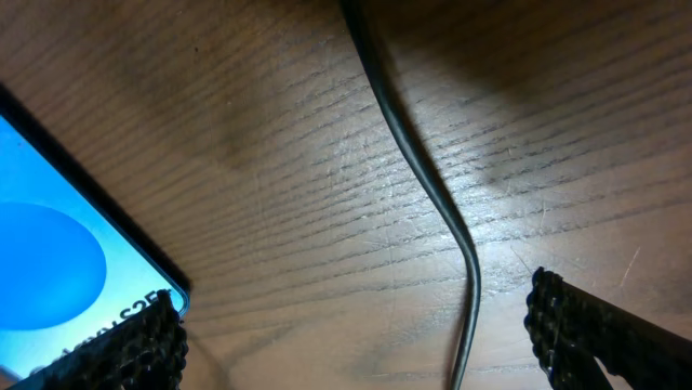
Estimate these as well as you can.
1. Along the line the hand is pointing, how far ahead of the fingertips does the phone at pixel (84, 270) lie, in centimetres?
The remaining forward travel before the fingers are even with the phone at pixel (84, 270) is 5.7 centimetres.
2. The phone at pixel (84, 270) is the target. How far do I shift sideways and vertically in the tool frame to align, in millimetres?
Aligning the claw with the phone at pixel (84, 270) in the end effector's frame takes 118 millimetres to the left and 26 millimetres down.
